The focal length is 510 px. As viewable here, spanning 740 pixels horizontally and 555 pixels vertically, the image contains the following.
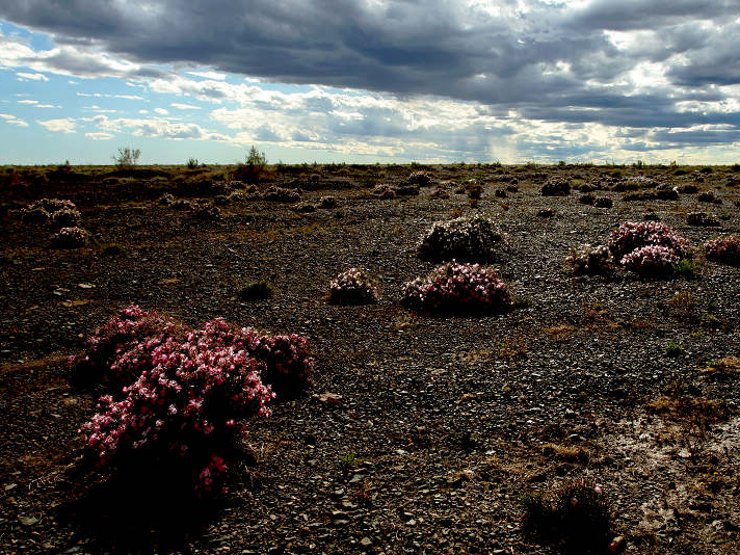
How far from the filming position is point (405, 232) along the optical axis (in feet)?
74.1

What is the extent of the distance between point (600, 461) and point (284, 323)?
25.1 ft

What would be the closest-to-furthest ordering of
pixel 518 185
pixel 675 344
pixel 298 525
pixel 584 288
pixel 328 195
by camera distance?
pixel 298 525, pixel 675 344, pixel 584 288, pixel 328 195, pixel 518 185

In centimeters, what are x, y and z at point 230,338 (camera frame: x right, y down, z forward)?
(-249, 108, 904)

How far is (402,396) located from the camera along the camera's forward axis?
8.40 metres

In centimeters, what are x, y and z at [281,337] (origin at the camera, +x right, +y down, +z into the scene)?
(-158, 106, 899)

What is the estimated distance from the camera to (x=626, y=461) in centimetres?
640

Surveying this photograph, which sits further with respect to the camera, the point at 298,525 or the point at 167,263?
the point at 167,263

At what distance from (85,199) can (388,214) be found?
65.3 ft

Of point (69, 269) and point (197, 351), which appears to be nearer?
point (197, 351)

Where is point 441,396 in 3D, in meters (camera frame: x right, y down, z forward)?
(1.18, 1.97, 8.35)

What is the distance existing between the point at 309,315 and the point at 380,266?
5.22 metres

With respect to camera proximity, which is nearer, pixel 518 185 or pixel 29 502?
pixel 29 502

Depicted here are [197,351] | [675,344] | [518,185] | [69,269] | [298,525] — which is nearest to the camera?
[298,525]

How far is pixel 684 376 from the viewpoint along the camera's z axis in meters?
8.41

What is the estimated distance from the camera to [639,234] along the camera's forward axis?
16318 mm

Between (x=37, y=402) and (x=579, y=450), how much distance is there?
7975mm

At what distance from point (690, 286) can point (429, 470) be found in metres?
10.2

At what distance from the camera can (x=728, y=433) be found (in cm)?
676

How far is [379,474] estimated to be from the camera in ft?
21.0

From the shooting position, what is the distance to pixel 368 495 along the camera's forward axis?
5977 millimetres

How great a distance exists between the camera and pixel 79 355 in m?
9.13

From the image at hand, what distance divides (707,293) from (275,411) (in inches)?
428
